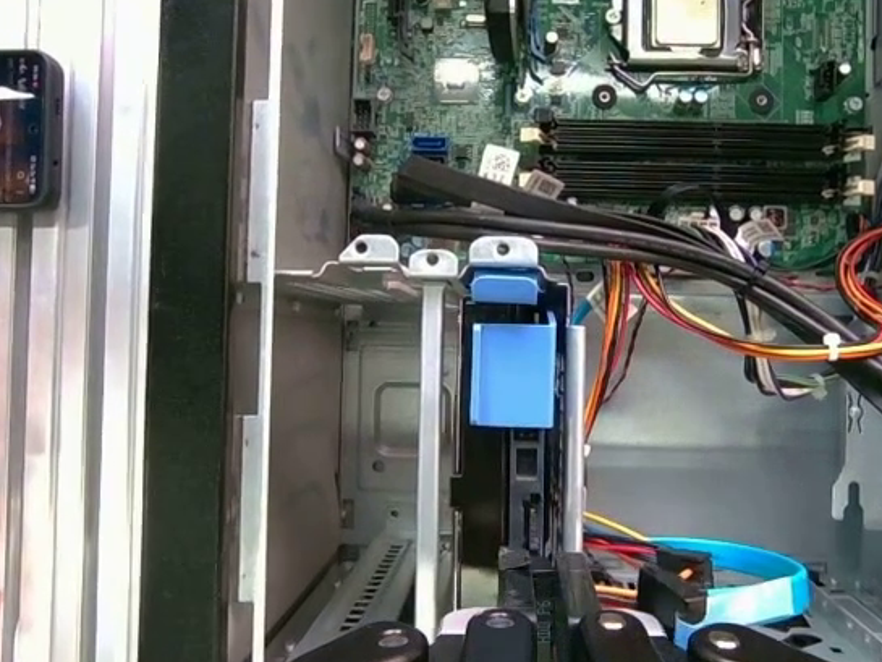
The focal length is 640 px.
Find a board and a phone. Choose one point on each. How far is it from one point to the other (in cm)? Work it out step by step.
Board: at (813, 5), depth ≈ 30.3 cm
Phone: at (25, 78), depth ≈ 31.1 cm
Gap across the image ≈ 38.5 cm
Depth gap = 31.1 - 30.3 = 0.8 cm
Straight-line distance = sqrt(gap across the image^2 + depth gap^2) = sqrt(38.5^2 + 0.8^2) = 38.5 cm
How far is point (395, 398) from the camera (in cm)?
31.4
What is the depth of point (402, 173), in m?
0.24
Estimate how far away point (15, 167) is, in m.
0.31
